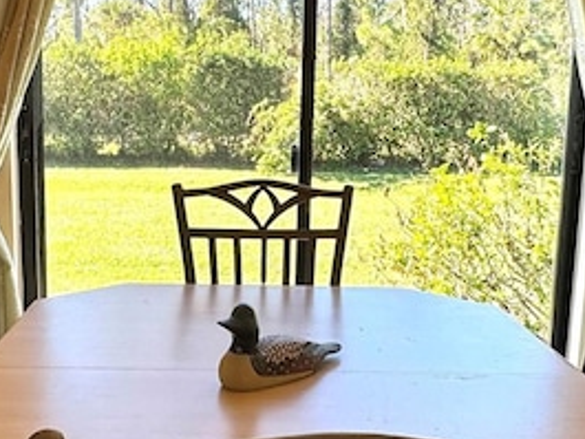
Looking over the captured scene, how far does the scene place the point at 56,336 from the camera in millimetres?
1610

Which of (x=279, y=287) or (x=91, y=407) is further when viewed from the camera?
(x=279, y=287)

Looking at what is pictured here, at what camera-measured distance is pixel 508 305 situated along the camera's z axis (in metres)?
3.00

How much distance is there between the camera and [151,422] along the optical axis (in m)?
1.24

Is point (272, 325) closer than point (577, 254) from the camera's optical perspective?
Yes

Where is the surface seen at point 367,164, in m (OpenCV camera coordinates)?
(0.25, -0.19, 2.87)

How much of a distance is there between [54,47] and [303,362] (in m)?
1.70

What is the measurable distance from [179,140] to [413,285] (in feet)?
3.14

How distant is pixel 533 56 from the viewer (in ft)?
9.46

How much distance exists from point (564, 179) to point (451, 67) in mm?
543

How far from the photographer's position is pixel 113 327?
5.50 ft

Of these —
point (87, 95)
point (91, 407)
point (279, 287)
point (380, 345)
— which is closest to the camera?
point (91, 407)

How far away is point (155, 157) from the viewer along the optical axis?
2823 mm

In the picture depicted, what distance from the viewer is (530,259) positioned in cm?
298

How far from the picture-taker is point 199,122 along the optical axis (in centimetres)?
281

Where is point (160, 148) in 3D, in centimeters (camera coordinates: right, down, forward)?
(-45, -24, 282)

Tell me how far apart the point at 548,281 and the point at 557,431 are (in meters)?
1.78

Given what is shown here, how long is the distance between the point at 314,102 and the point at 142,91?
57 cm

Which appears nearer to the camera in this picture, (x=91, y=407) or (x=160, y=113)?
(x=91, y=407)

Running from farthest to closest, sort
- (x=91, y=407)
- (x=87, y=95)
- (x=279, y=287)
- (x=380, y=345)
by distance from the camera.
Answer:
(x=87, y=95), (x=279, y=287), (x=380, y=345), (x=91, y=407)

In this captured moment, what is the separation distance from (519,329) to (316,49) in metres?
1.34

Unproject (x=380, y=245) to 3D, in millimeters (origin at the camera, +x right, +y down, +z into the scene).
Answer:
(304, 94, 2963)

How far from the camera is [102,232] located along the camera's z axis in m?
2.87
